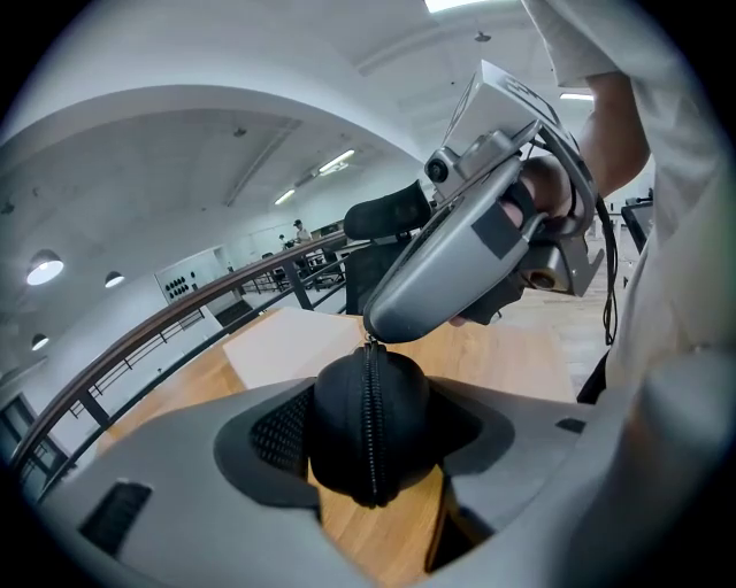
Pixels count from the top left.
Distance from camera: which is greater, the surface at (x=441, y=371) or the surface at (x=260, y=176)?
The surface at (x=260, y=176)
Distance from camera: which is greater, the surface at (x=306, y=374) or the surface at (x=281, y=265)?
The surface at (x=281, y=265)
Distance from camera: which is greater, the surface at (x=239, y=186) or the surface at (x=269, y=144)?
The surface at (x=239, y=186)
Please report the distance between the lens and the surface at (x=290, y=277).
41.0in
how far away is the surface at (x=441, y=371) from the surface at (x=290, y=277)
39.9in
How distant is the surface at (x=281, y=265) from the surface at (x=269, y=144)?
139.6in
